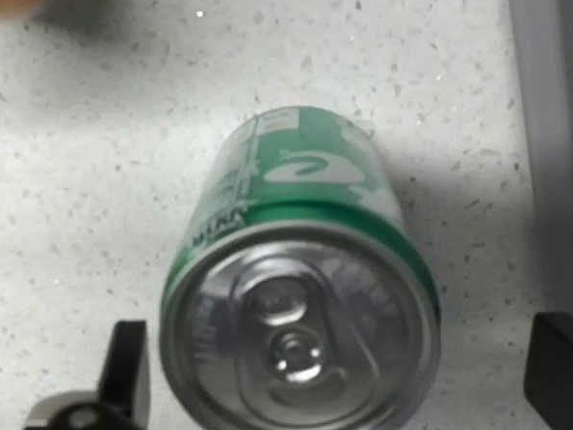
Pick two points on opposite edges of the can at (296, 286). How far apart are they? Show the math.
Actual span ≈ 5.3 cm
Edges: (161, 345), (411, 237)
Span in the image = √((411 - 161)² + (345 - 237)²) = 272 px
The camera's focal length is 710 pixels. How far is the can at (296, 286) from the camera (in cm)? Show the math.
Depth = focal length × actual span / span in the image = 710 × 5.3 / 272 = 13.8 cm
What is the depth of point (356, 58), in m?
0.212
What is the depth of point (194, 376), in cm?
14.4
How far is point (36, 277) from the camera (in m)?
0.255
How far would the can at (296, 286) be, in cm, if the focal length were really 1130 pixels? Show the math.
Depth = focal length × actual span / span in the image = 1130 × 5.3 / 272 = 22.0 cm
